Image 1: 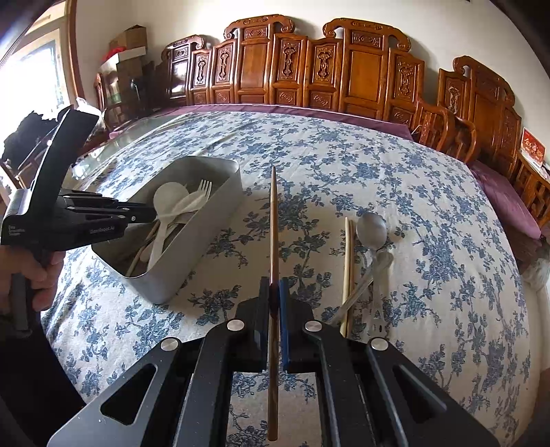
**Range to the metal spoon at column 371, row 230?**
24.0 centimetres

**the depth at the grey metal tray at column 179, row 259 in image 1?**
19.2 centimetres

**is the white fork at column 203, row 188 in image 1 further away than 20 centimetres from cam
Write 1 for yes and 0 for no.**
1

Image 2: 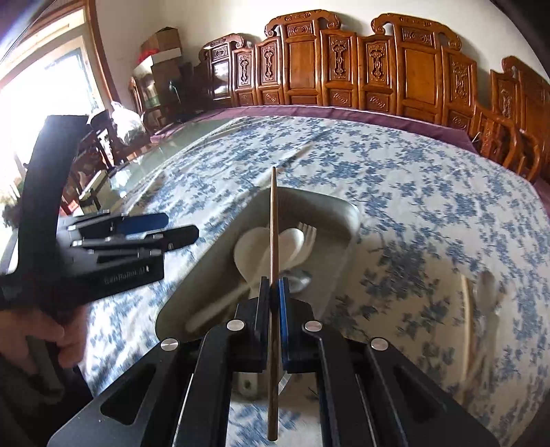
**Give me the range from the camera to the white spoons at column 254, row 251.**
21.8 centimetres

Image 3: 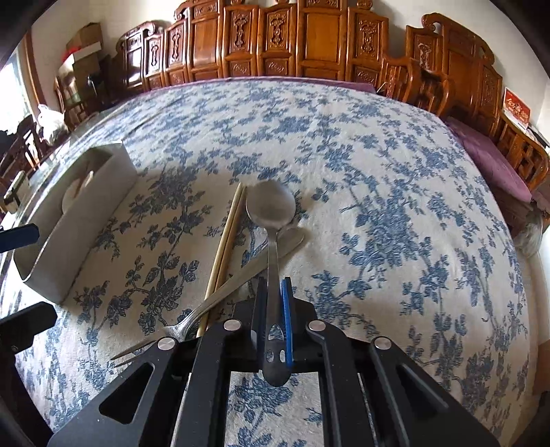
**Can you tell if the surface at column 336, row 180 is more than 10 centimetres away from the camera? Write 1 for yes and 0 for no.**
1

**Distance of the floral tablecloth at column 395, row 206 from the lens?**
18.4 centimetres

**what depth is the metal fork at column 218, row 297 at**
13.8 centimetres

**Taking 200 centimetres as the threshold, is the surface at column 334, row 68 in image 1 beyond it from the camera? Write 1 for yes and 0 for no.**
0

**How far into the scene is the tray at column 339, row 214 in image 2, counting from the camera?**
22.1 centimetres

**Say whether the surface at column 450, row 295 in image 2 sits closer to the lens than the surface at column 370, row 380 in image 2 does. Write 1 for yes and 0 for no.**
0

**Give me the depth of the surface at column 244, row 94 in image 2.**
130.2 centimetres

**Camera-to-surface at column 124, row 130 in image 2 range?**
130.8 centimetres

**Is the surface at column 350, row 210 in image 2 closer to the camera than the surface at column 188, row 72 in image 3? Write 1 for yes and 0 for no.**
1

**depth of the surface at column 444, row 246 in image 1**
22.9 centimetres

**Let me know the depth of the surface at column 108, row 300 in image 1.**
18.7 centimetres

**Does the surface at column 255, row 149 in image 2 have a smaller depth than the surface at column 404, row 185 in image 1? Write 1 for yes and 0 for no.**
0

